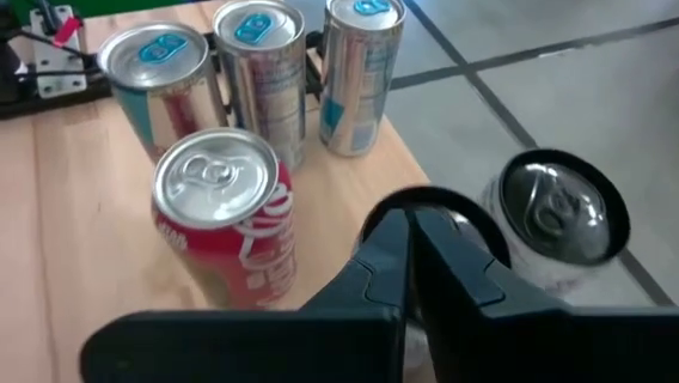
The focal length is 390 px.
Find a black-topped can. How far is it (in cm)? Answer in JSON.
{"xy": [554, 202], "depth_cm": 15.5}
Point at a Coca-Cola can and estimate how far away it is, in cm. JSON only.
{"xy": [221, 193], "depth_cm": 17.3}
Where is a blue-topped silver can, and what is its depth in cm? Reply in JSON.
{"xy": [365, 11], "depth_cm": 25.1}
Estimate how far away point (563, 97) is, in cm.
203.7
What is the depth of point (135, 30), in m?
0.21
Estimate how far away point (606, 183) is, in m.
0.16
